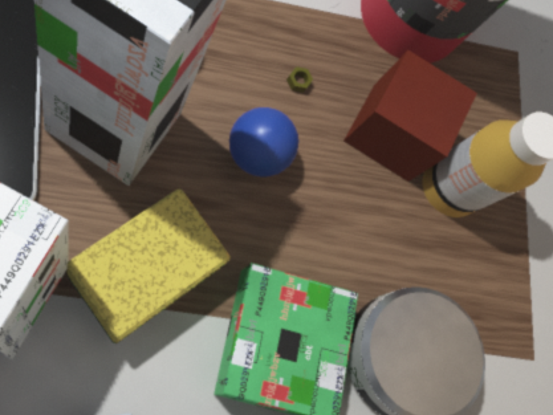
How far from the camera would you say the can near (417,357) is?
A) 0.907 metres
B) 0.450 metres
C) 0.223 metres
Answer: B)
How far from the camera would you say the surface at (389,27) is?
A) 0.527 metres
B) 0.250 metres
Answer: A)
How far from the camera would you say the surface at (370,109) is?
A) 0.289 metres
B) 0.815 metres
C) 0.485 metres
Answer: C)
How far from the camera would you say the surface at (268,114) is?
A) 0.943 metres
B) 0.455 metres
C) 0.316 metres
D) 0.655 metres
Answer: B)
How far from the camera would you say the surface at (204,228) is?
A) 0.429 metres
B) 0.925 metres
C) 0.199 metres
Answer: A)
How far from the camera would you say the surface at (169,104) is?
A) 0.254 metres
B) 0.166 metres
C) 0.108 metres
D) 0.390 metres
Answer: D)
